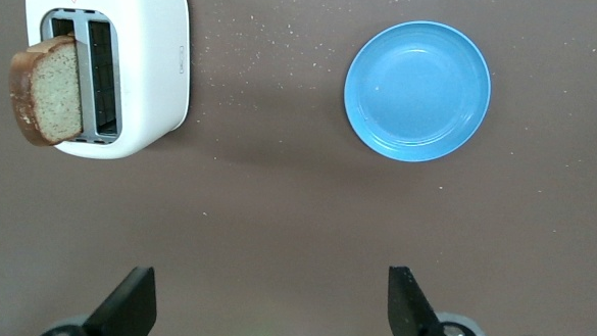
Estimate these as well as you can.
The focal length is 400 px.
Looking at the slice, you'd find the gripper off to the right in this shot.
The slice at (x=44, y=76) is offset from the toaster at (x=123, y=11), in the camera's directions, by 6.8 centimeters left, 7.1 centimeters down and 2.5 centimeters back.
